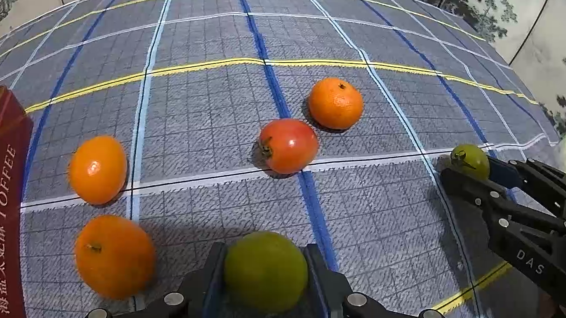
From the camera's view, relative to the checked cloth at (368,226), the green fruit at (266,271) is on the left.
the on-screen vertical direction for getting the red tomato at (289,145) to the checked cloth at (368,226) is down
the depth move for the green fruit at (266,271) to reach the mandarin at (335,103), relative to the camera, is farther
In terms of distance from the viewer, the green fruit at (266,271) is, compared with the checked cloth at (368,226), closer.
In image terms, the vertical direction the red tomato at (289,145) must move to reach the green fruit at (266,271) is down.
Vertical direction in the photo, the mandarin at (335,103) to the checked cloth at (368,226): down.
